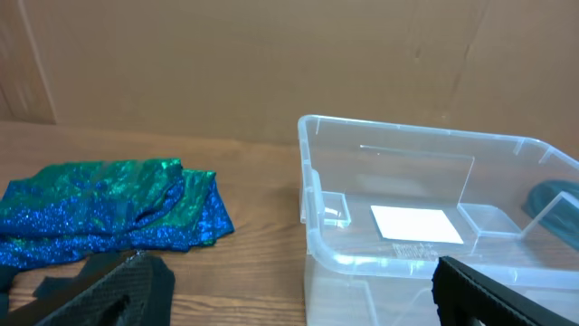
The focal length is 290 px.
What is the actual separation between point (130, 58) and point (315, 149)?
39.9 cm

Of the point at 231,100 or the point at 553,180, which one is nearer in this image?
the point at 553,180

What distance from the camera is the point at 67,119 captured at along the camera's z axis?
2.001 ft

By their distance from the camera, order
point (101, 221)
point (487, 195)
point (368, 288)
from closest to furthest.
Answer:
point (368, 288), point (101, 221), point (487, 195)

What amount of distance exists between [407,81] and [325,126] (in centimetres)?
27.4

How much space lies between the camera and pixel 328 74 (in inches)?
22.95

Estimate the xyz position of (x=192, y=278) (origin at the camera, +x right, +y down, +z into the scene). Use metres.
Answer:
(-0.114, 0.131, 0.336)

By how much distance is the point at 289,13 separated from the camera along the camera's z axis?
0.53 meters

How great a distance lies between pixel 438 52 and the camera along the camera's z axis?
57.5 centimetres

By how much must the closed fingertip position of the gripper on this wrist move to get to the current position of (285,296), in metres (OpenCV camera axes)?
(-0.006, 0.115, 0.235)

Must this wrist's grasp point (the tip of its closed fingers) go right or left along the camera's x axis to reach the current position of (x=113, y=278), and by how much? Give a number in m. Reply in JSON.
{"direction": "left", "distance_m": 0.046}

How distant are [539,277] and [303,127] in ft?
0.94

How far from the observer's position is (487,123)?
0.66m

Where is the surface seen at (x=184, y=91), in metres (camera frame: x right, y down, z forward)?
(-0.216, -0.145, 0.588)

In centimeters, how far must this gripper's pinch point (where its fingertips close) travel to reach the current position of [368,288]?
16.8

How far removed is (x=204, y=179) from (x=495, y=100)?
62.3 cm

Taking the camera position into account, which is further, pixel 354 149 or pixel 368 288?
pixel 354 149

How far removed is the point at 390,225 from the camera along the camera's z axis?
1.468 ft

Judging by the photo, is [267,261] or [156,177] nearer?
[267,261]

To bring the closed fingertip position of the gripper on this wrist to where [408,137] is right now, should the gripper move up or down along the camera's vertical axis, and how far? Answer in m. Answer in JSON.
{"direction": "up", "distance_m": 0.075}

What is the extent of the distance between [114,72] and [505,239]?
0.75 meters

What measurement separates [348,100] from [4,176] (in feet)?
1.98

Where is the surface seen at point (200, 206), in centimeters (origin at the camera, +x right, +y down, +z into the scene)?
(-12.6, 5.8, 40.6)

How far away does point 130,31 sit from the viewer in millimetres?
530

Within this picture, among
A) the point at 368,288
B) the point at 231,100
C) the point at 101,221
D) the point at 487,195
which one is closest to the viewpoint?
the point at 368,288

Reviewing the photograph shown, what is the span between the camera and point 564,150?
69.9 cm

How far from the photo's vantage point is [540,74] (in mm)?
605
